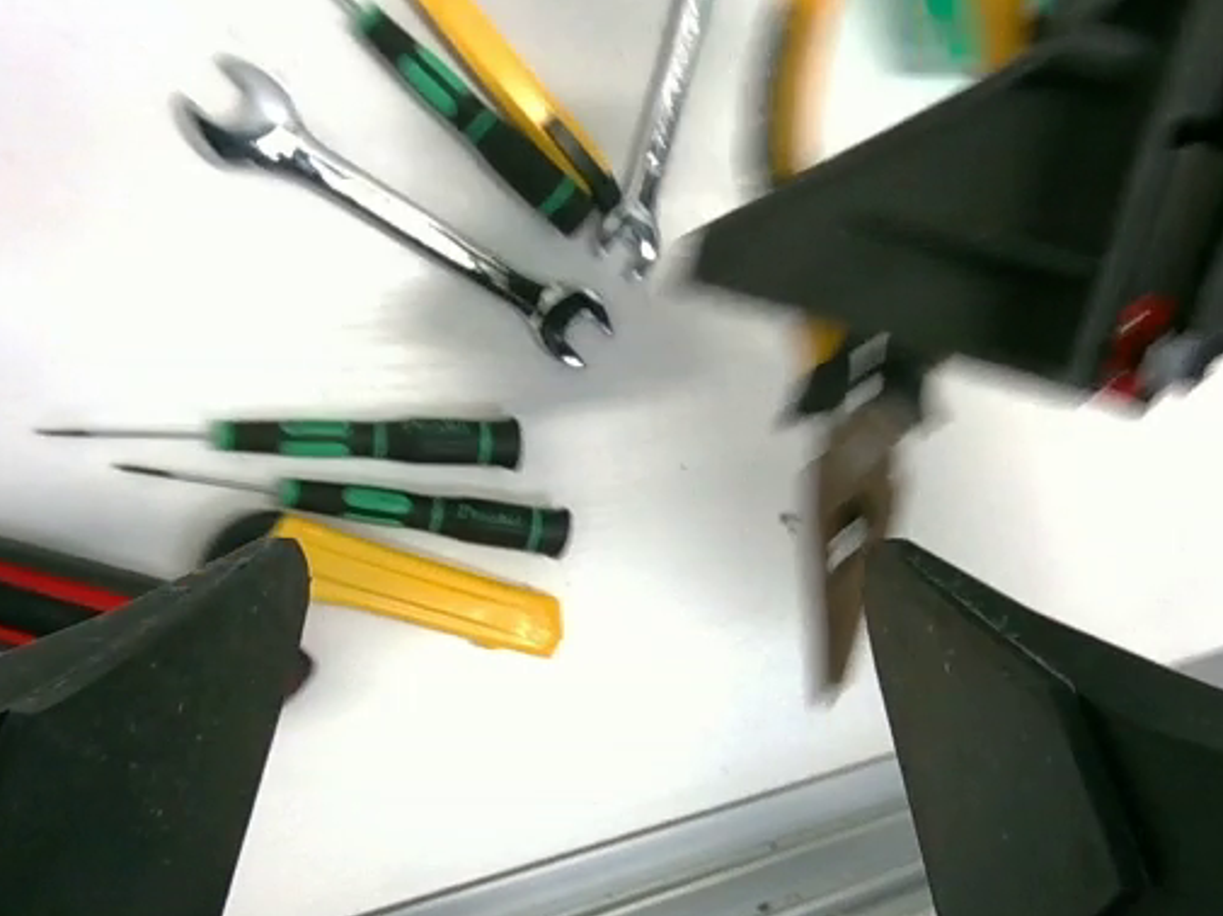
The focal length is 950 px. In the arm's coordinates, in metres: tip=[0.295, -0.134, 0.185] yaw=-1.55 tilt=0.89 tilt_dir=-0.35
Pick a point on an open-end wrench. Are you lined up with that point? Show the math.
Open-end wrench: at (265, 136)
Going straight down, the gripper lands at: (383, 467)
Offset right in the picture ≈ -0.035 m
Offset up in the picture ≈ 0.105 m
Picture right, in the arm's axes = (cos(yaw), sin(yaw)) = (cos(-1.55), sin(-1.55)) = (0.021, -1.000)
Picture up, in the arm's axes = (-sin(yaw), cos(yaw)) = (1.000, 0.021)
Move = offset right × picture right + offset up × picture up = -0.035 × (0.021, -1.000) + 0.105 × (1.000, 0.021) = (0.104, 0.037) m
Target = tip + move = (0.295, -0.134) + (0.104, 0.037) = (0.399, -0.097) m
Distance to move = √(0.104² + 0.037²) = 0.110 m
Lined up (within 0.02 m)? 0.110 ≥ 0.02, so no
